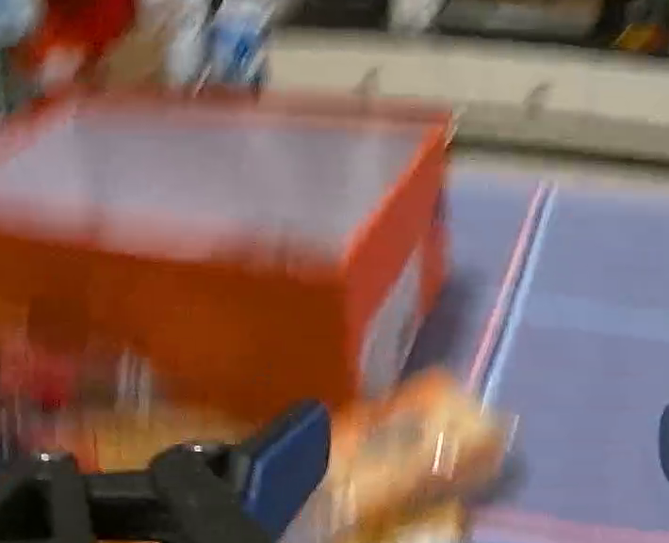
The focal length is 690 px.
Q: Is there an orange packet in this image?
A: Yes
